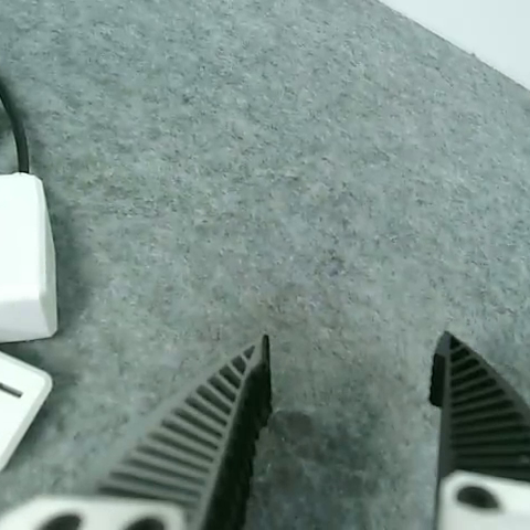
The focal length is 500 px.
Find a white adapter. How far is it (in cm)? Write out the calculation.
Pixel: (10, 243)
Opposite edges: (8, 175), (13, 340)
Span in the image = √((13 − 8)² + (340 − 175)²) = 165 px
Physical span ≈ 5.4 cm
Distance = focal length × physical span / span in the image = 500 × 5.4 / 165 = 16.4 cm
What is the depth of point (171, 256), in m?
0.204
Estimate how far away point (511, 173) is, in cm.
35.6
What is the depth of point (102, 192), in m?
0.205
